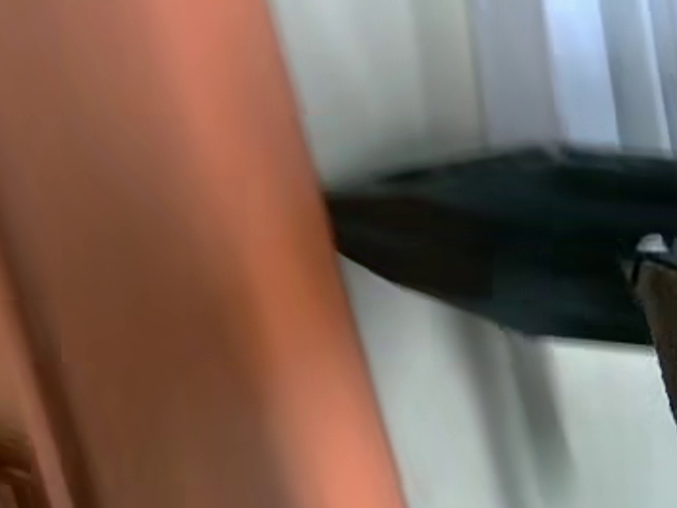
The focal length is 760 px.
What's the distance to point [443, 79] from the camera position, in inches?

7.0

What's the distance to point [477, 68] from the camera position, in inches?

7.4

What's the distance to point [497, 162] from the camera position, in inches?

5.1

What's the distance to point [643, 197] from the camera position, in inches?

5.1

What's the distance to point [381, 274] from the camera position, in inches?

5.4

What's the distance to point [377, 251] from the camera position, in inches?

5.3

